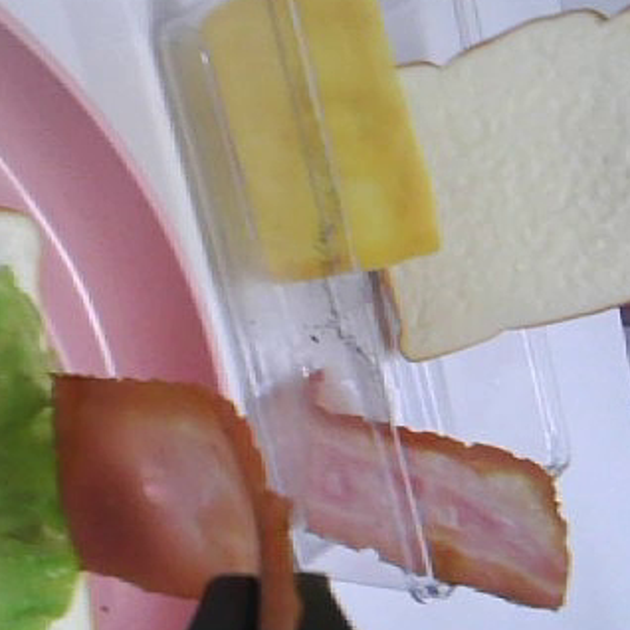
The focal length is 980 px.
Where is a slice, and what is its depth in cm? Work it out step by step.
Pixel: (589, 141)
Edge pixels: (519, 28), (598, 308)
Apparent size = sqrt((598 - 519)^2 + (308 - 28)^2) = 291 px
Real size ≈ 10.1 cm
Distance from the camera = focal length * real size / apparent size = 980 * 10.1 / 291 = 34.0 cm
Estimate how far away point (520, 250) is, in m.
0.352
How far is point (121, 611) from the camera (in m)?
0.238
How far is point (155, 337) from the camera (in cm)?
24.1
